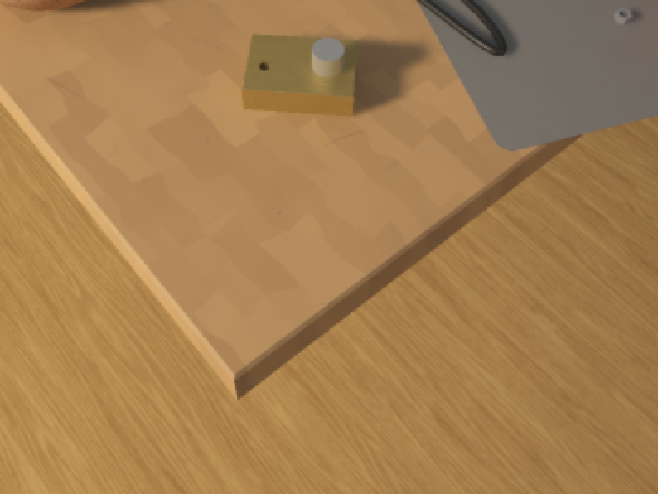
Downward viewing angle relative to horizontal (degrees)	59
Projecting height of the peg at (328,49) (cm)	1.4
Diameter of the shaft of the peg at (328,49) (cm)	1.9
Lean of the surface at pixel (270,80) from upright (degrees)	90
